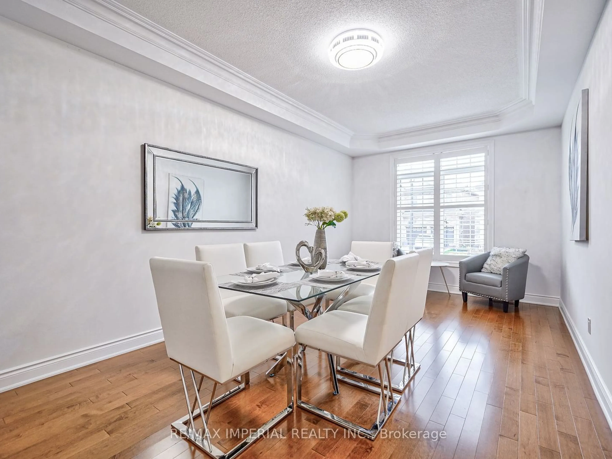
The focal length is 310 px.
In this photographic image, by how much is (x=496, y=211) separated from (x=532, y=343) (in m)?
2.44

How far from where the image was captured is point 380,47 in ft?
8.77

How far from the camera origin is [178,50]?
2.76 m

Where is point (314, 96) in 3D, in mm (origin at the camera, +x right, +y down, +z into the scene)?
(111, -1653, 3893)

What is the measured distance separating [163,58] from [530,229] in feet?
16.6

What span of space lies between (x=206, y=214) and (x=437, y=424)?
9.02 ft

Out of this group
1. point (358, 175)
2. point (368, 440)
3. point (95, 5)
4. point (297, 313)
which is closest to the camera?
point (368, 440)

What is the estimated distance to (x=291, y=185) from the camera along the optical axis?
4.61 metres

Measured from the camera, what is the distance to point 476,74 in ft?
10.8

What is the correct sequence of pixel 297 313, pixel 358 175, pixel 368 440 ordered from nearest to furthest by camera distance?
pixel 368 440 < pixel 297 313 < pixel 358 175

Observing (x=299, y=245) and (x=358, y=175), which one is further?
(x=358, y=175)

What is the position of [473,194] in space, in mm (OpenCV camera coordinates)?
(2698, -562, 5018)

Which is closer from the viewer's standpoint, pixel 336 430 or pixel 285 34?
pixel 336 430

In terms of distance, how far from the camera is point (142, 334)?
9.48 feet

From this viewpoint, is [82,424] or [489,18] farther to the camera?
[489,18]

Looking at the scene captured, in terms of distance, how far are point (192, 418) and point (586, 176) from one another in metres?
3.26

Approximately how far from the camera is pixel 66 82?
7.89ft

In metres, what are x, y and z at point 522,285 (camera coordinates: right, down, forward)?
(2.84, 0.74, 4.09)

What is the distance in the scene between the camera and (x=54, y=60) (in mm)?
2344

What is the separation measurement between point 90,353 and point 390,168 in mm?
5103

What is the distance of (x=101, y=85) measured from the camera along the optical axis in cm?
259

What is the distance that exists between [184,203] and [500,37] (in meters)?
3.22

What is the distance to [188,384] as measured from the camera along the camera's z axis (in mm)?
2214
